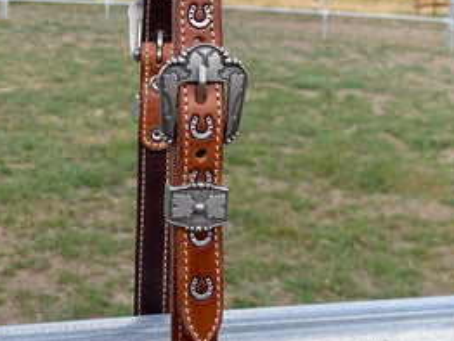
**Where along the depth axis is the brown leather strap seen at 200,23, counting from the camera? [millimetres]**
523 mm

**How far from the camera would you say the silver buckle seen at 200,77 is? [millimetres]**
499 mm

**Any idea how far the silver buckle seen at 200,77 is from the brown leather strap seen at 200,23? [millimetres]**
38 mm

